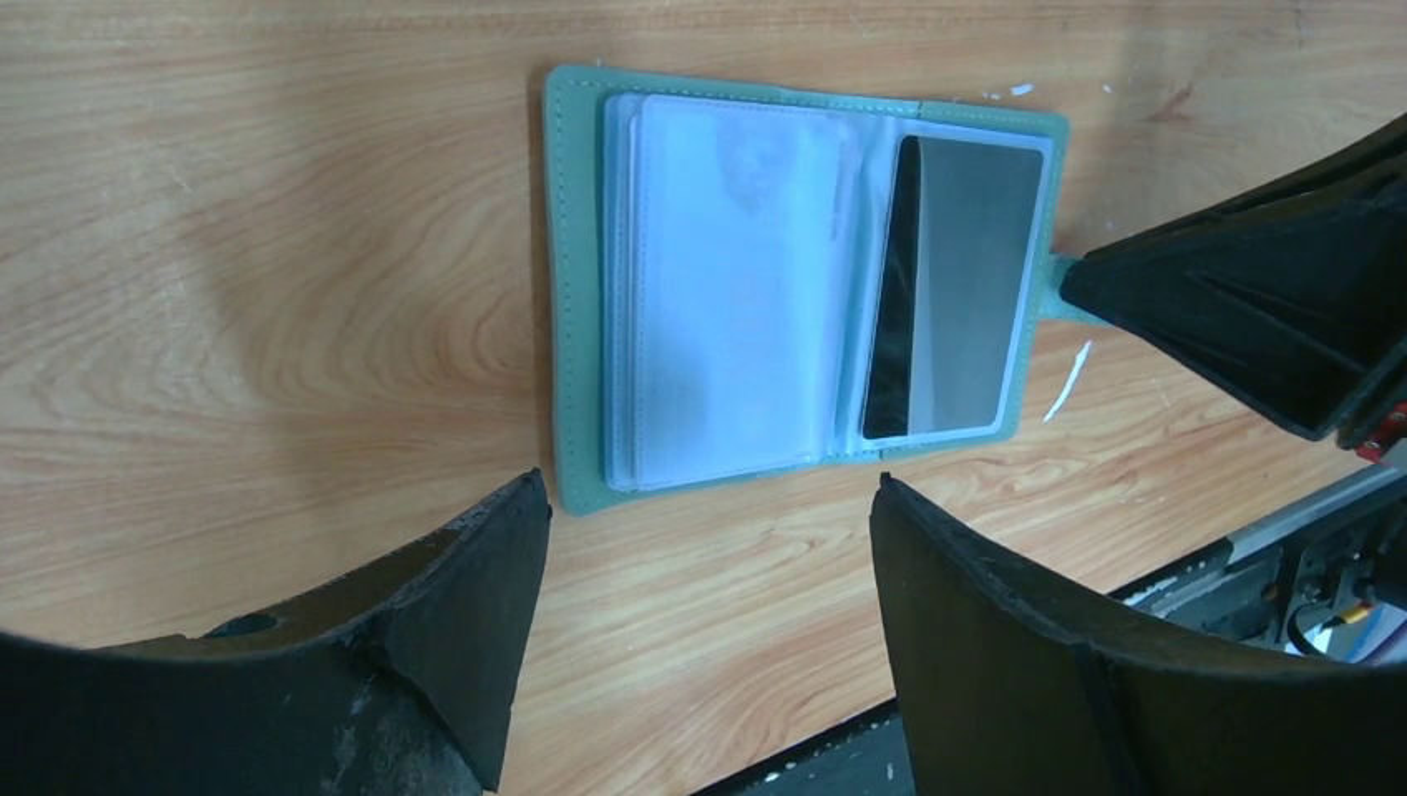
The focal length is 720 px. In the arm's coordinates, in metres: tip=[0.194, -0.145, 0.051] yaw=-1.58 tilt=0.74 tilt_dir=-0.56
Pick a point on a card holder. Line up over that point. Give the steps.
Card holder: pixel (735, 219)
Spot straight below the gripper: (652, 442)
Error right in the image ≈ 0.022 m
Error up in the image ≈ 0.053 m
Image right, in the arm's axes = (cos(yaw), sin(yaw)) = (cos(-1.58), sin(-1.58)) = (-0.009, -1.000)
Image up, in the arm's axes = (-sin(yaw), cos(yaw)) = (1.000, -0.009)
Move = error right · image right + error up · image up = 0.022 · (-0.009, -1.000) + 0.053 · (1.000, -0.009) = (0.053, -0.022) m
Target = tip + move = (0.194, -0.145) + (0.053, -0.022) = (0.247, -0.167) m
Distance to move = √(0.053² + (-0.022)²) = 0.057 m
Lined up to begin with (within 0.02 m)? 0.057 ≥ 0.02, so no
